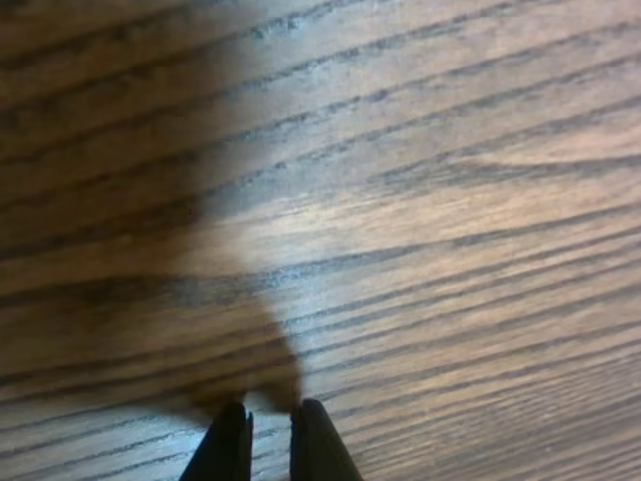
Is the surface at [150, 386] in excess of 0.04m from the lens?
yes
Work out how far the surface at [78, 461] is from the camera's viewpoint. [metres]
0.090
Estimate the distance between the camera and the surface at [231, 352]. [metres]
0.092
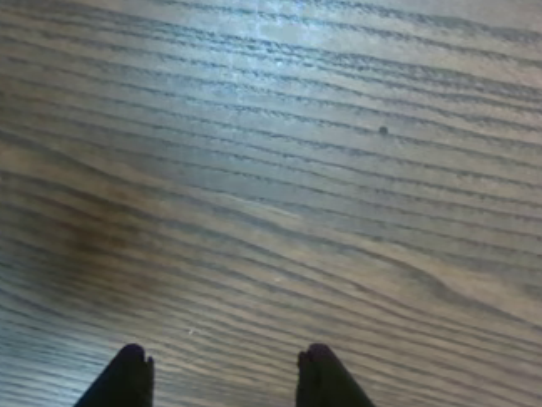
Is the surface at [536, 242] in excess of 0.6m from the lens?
no
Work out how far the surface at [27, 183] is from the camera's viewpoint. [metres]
0.175
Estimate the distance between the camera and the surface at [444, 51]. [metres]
0.199
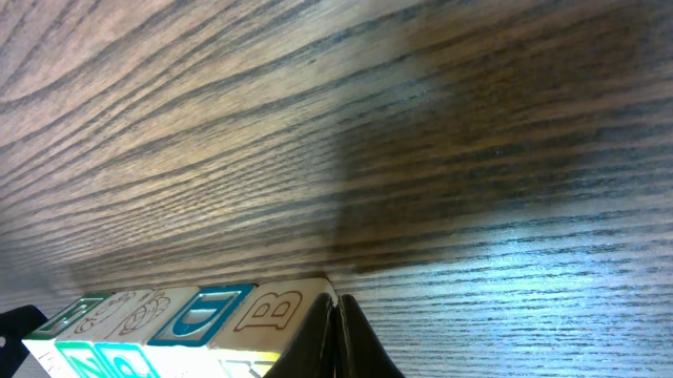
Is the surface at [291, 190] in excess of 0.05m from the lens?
yes
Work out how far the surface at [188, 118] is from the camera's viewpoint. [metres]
0.103
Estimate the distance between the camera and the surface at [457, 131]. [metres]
0.077
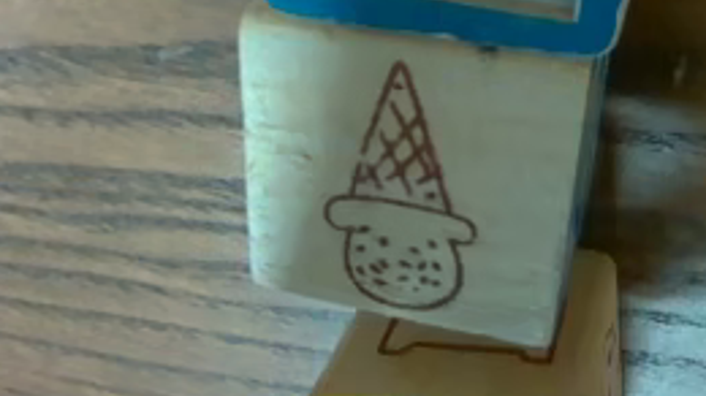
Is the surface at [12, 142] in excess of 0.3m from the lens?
no
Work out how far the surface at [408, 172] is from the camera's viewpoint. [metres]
0.077
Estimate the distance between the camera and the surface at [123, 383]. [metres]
0.153
